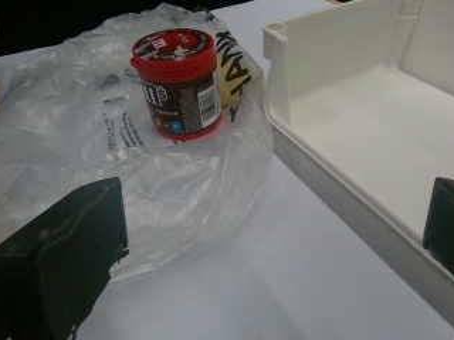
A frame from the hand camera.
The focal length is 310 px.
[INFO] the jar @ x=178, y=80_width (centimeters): 5.7
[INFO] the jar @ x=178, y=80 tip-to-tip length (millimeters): 88
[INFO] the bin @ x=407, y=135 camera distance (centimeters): 26.7
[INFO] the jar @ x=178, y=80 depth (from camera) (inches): 8.9
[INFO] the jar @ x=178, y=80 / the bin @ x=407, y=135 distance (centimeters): 19.8
